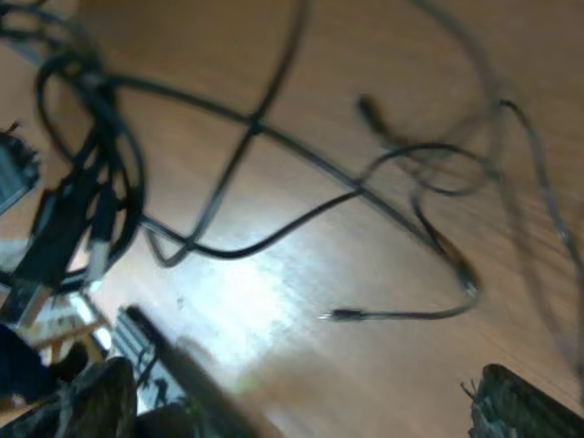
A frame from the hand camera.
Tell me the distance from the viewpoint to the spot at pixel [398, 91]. The spot at pixel [398, 91] sits about 38.5 centimetres away.
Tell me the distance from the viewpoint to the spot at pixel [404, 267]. The spot at pixel [404, 267] sits about 38.5 centimetres away.
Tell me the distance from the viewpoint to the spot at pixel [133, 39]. The spot at pixel [133, 39] sits about 65.7 centimetres away.
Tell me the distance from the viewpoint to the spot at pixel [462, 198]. The spot at pixel [462, 198] sits about 35.1 centimetres away.
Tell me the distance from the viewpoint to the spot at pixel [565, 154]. The spot at pixel [565, 154] sits about 30.3 centimetres away.
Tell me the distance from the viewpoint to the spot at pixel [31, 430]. The spot at pixel [31, 430] sits about 6.5 centimetres away.
